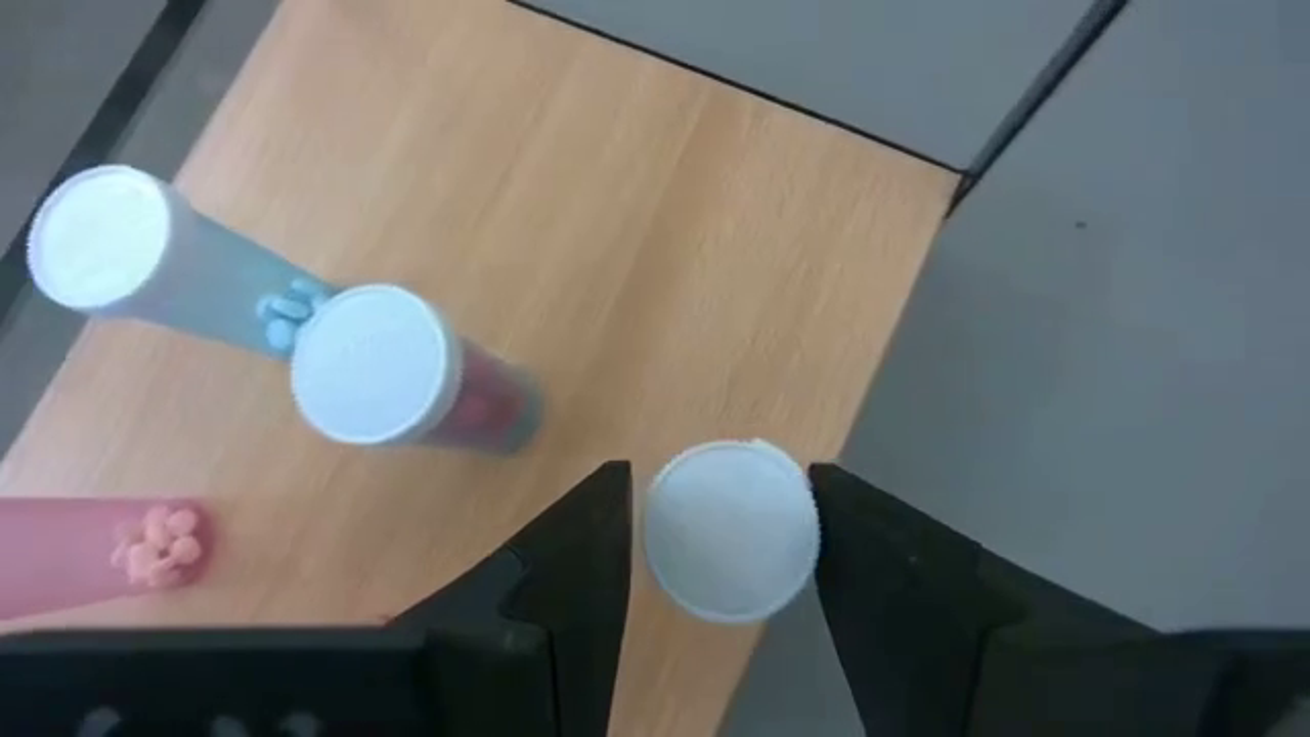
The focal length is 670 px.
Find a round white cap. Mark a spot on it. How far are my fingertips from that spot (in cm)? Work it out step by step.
Where the fingertips would meet: pixel (722, 490), depth ≈ 11.0 cm
Round white cap: pixel (107, 215), depth ≈ 11.3 cm
Forward = object depth − fingertip depth = 11.3 − 11.0 = 0.3 cm
Right of the fingertips ≈ -10.6 cm
Down from the fingertips ≈ -4.7 cm
Total distance = √(forward² + right² + down²) = √(0.3² + (-10.6)² + (-4.7)²) = 11.6 cm
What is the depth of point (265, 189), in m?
0.181
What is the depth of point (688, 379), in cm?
16.3
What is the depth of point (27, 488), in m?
0.172
